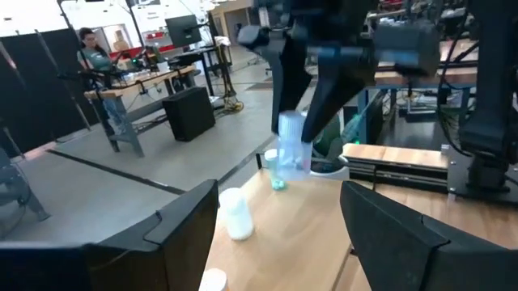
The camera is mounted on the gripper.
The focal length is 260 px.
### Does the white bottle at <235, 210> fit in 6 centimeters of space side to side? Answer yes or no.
yes

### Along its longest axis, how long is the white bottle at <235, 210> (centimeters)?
roughly 6.6 centimeters

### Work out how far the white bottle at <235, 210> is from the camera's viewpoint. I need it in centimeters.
roughly 31.7 centimeters

